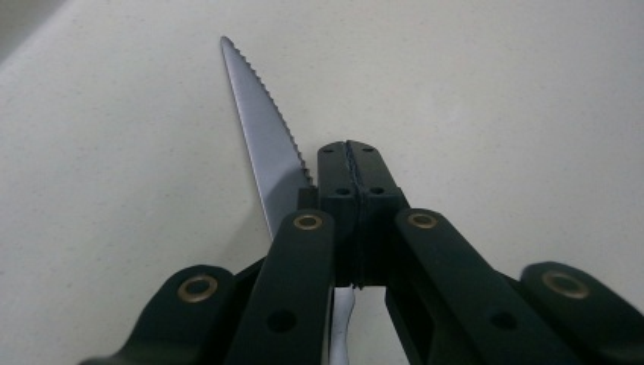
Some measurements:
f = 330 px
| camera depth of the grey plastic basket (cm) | Grey plastic basket not visible |
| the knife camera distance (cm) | 10 |
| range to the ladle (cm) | No ladle in view |
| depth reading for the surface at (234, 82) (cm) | 11 |
